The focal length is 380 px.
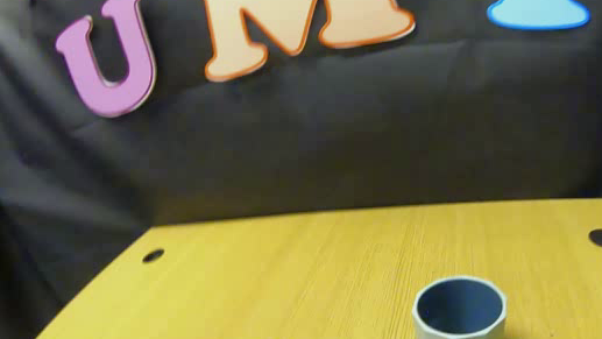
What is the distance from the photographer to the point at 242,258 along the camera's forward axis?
61.4cm

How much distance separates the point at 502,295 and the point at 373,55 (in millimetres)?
455

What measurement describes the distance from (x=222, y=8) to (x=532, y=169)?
61.1cm

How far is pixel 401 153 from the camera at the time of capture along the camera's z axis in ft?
2.000

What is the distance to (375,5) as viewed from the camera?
21.11 inches

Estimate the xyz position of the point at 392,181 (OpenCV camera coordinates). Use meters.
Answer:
(0.157, 0.021, 0.631)

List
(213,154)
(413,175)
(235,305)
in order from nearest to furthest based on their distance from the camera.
(235,305) < (413,175) < (213,154)

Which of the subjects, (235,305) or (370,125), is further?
(370,125)

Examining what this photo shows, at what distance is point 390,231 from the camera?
1.882 ft

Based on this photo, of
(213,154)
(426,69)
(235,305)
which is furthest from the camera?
(213,154)

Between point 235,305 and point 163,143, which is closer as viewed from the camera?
point 235,305

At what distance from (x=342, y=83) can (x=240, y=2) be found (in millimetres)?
240

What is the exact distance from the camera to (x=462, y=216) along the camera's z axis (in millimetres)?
559

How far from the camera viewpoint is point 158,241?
79.8 centimetres

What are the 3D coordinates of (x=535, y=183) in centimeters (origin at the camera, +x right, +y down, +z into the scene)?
(40.1, 0.9, 56.1)

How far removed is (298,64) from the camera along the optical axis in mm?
595

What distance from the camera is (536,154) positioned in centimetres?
54.5

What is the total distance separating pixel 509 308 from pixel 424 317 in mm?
139

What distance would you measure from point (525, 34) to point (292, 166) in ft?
1.545

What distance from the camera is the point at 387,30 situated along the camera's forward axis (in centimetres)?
54.7

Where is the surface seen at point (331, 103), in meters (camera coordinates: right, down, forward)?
(0.045, -0.124, 0.608)

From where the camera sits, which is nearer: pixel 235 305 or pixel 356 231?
pixel 235 305

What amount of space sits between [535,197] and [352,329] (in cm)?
43.7
